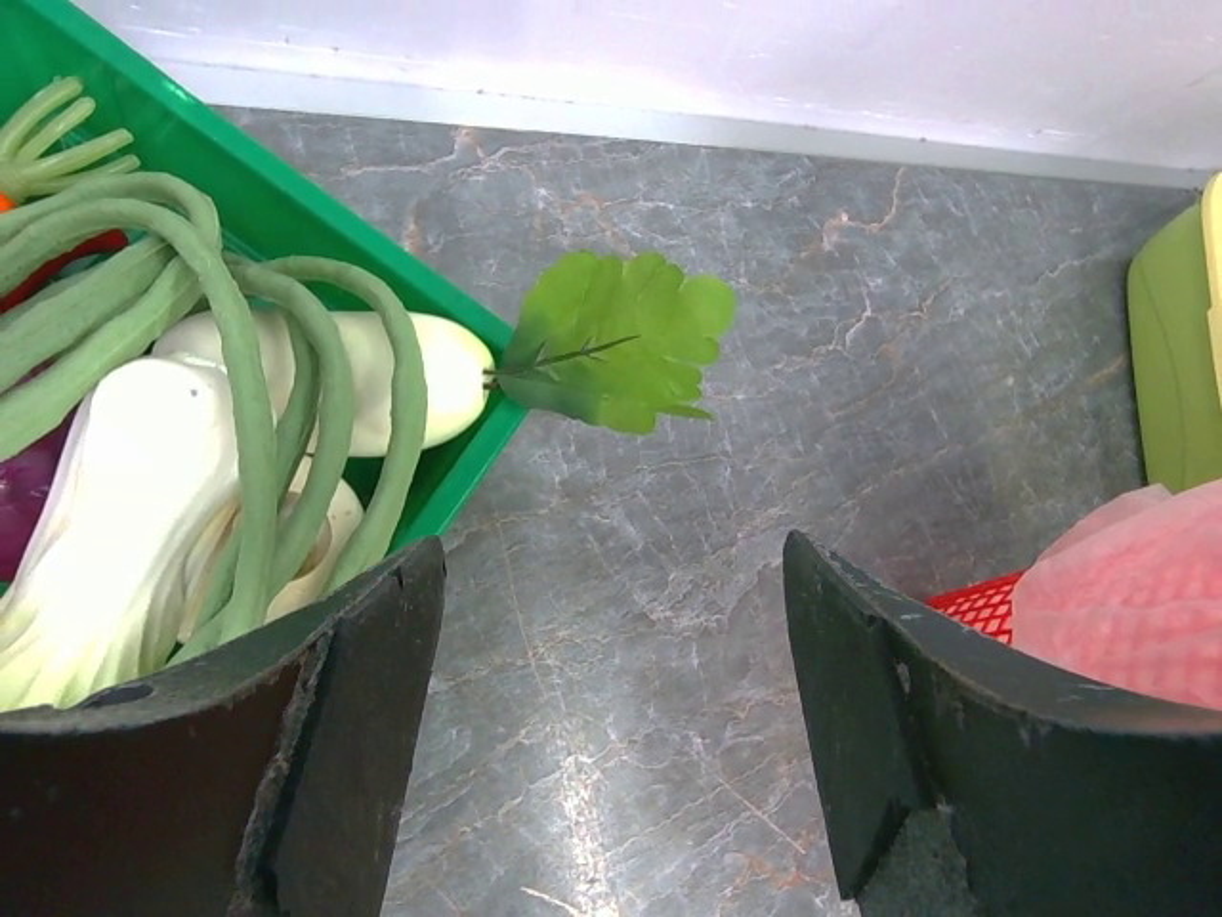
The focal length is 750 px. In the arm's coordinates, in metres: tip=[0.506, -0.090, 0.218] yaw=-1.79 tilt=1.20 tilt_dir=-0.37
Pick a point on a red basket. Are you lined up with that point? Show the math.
Red basket: pixel (978, 606)
Where the gripper would land if lowered vertically: (452, 635)
Offset right in the image ≈ 0.226 m
Offset up in the image ≈ 0.011 m
Image right, in the arm's axes = (cos(yaw), sin(yaw)) = (cos(-1.79), sin(-1.79)) = (-0.217, -0.976)
Image up, in the arm's axes = (-sin(yaw), cos(yaw)) = (0.976, -0.217)
Move = offset right × image right + offset up × image up = 0.226 × (-0.217, -0.976) + 0.011 × (0.976, -0.217) = (-0.038, -0.223) m
New position = tip + move = (0.506, -0.090) + (-0.038, -0.223) = (0.468, -0.313) m
Distance to move = √((-0.038)² + (-0.223)²) = 0.226 m
Lined up (within 0.02 m)? 0.226 ≥ 0.02, so no
